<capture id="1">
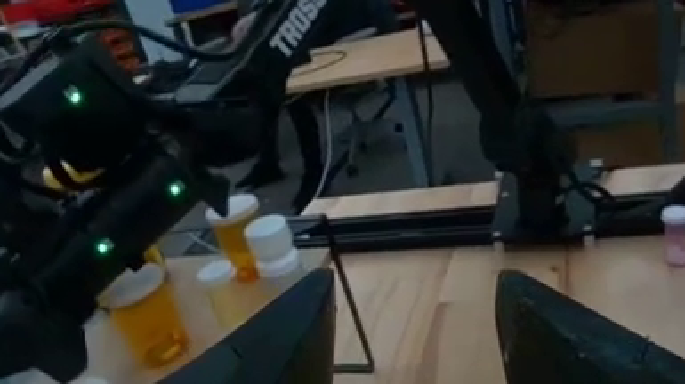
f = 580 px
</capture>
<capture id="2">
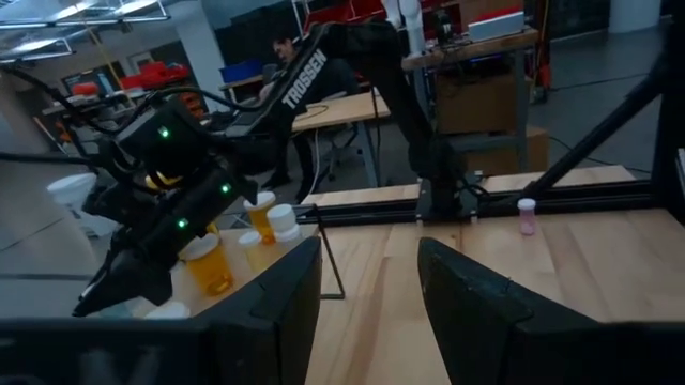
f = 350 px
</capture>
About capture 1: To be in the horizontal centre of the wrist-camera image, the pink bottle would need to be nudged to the left.
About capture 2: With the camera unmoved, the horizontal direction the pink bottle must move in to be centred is left.
